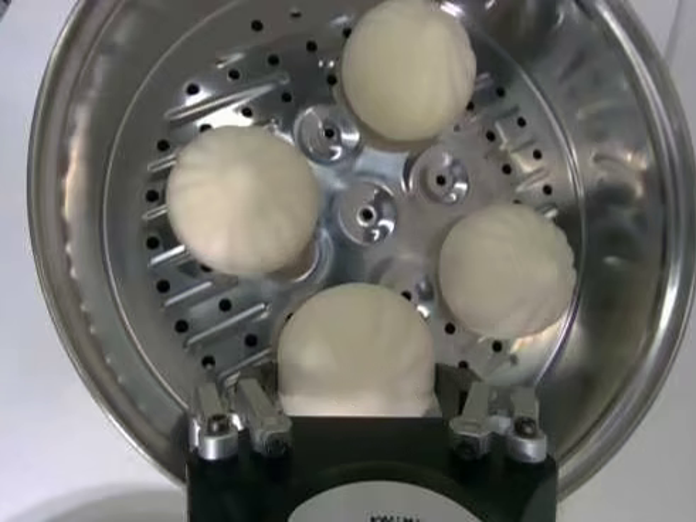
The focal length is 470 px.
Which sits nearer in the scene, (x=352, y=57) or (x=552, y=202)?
(x=352, y=57)

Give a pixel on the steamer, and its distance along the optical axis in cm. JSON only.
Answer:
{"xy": [74, 213], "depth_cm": 19.0}

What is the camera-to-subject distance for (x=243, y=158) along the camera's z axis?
21.2cm

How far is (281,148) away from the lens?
22.3 cm

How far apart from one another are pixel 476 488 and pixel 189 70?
0.243 meters

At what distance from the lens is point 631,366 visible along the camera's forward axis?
0.205 meters

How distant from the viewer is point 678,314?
212mm

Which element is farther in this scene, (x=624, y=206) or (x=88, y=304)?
(x=624, y=206)

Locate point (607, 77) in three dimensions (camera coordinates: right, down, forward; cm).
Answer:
(13.5, -9.6, 24.5)

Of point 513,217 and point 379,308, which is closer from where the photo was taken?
point 379,308

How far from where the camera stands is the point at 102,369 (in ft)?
0.560

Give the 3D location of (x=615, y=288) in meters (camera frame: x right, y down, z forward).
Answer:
(0.146, 0.015, 0.256)

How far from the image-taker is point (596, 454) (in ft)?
0.638

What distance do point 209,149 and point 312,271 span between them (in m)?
0.086

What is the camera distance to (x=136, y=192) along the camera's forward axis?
9.40 inches

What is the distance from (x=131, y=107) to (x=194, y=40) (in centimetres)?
5.4

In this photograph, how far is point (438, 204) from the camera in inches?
10.91

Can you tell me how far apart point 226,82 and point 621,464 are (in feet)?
1.559
